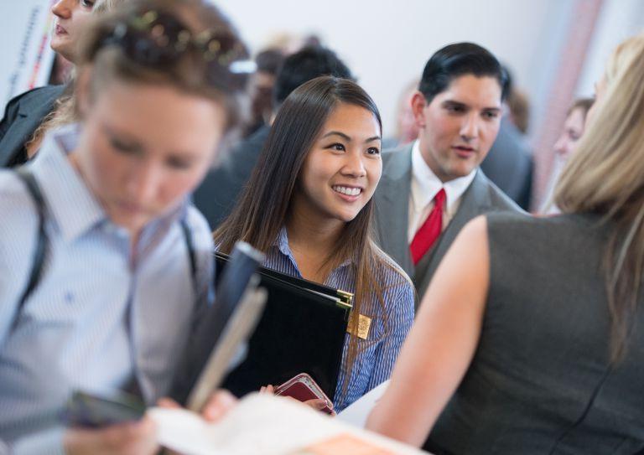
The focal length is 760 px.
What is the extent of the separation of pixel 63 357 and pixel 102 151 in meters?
0.28

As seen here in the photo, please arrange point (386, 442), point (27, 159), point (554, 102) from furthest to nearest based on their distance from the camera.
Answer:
1. point (554, 102)
2. point (27, 159)
3. point (386, 442)

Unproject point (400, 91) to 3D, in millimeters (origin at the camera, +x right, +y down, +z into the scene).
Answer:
(772, -1338, 7473)

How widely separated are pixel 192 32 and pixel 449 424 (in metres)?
0.89

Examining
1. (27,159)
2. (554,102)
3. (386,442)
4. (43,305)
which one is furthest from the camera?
(554,102)

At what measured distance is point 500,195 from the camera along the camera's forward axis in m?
3.19

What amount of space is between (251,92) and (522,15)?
7355 mm

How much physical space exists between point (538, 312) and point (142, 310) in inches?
26.7

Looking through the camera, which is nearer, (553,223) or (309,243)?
(553,223)

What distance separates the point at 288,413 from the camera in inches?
46.3

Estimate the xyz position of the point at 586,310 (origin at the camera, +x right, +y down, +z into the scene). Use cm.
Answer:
(46, 14, 132)

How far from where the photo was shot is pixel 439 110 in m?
3.29

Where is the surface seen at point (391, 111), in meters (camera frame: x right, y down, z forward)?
(0.68, -1.14, 7.48)

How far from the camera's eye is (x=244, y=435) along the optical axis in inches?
43.2

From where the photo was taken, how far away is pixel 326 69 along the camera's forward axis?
356cm

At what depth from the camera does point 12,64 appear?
2471 millimetres

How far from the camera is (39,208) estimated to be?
1.00m

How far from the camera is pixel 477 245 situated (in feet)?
4.35

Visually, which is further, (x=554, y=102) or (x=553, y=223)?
(x=554, y=102)

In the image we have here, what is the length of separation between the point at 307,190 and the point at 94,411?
4.76 feet

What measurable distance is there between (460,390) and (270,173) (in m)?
1.12

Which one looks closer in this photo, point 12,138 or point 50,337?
point 50,337

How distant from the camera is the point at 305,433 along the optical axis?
1156mm
